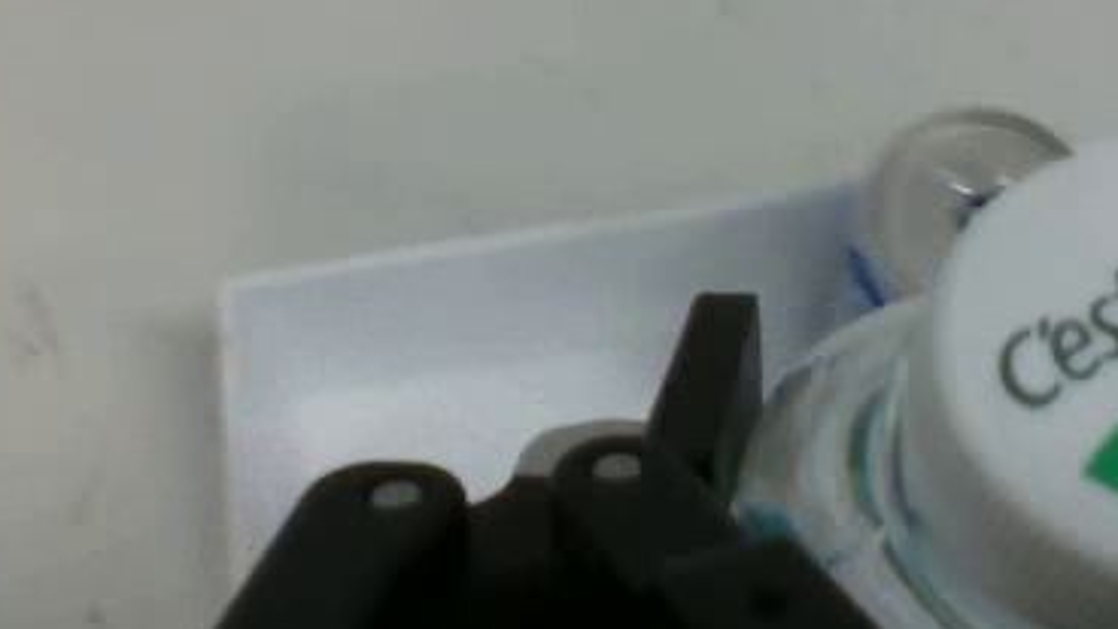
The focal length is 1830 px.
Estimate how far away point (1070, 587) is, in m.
0.127
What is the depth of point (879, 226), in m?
0.374
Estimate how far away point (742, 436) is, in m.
0.165
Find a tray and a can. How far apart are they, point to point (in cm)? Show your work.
Tray: pixel (454, 350), depth ≈ 48.4 cm
Can: pixel (949, 162), depth ≈ 38.3 cm
Difference in the image plane ≈ 12.4 cm
Depth difference = 48.4 - 38.3 = 10.1 cm
Total distance = sqrt(difference in the image plane^2 + depth difference^2) = sqrt(12.4^2 + 10.1^2) = 16.0 cm
